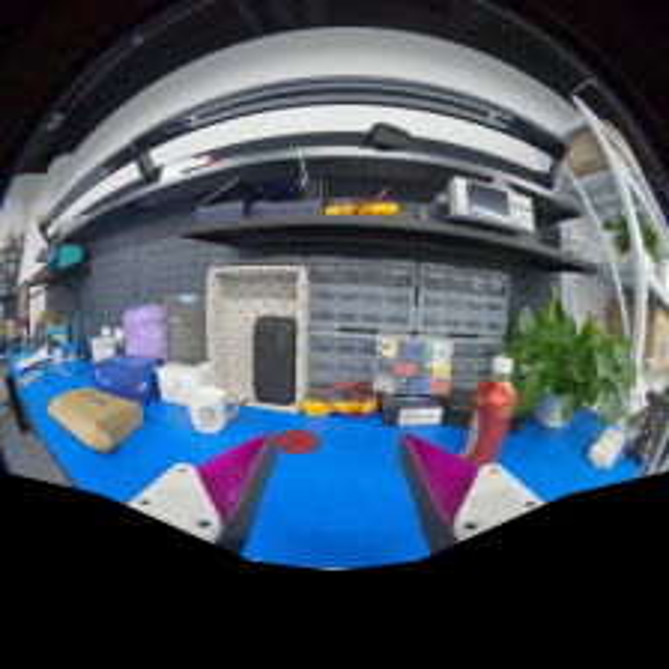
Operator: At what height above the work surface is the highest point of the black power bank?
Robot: About 224 mm.
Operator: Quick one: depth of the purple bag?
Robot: About 649 mm.
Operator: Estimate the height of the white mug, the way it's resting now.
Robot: About 87 mm.
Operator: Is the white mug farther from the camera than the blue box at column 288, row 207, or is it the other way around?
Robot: The blue box.
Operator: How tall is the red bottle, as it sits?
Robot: About 214 mm.
